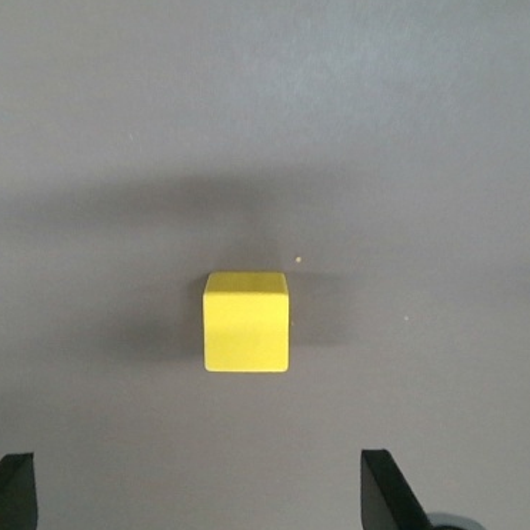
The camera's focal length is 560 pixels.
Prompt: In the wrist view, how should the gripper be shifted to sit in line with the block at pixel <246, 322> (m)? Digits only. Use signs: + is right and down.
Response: 0.02, -0.01

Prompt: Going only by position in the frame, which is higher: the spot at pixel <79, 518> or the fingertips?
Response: the fingertips

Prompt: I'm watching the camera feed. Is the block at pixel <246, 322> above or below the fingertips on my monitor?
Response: above

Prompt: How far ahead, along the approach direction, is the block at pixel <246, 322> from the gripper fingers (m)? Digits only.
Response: 0.16

